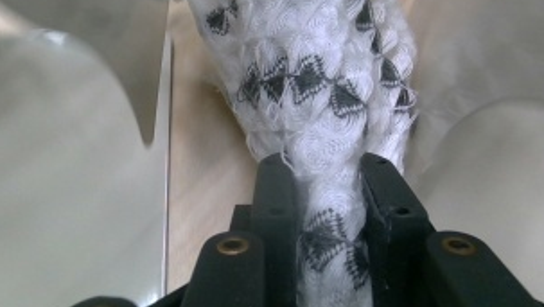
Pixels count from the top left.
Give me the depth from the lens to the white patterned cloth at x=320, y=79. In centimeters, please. 9.7 cm
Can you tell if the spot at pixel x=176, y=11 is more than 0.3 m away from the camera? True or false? false
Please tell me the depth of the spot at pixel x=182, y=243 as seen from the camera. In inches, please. 5.3 in
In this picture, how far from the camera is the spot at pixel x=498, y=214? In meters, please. 0.144 m
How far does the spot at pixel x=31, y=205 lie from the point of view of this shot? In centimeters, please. 13.6 cm
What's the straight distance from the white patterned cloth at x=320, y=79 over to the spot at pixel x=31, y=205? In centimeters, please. 10.9 cm
